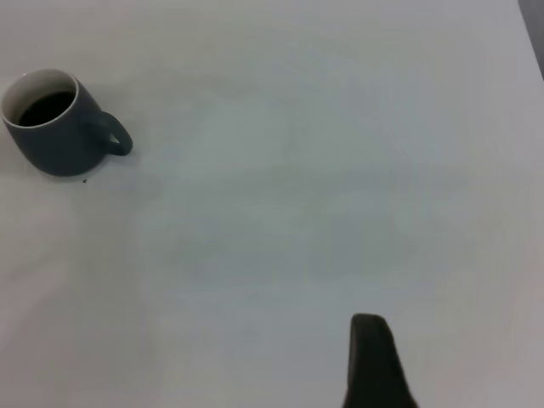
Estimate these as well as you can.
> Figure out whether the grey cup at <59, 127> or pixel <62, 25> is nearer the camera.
grey cup at <59, 127>
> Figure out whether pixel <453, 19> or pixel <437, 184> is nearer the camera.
pixel <437, 184>
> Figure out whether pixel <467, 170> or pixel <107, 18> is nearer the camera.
pixel <467, 170>
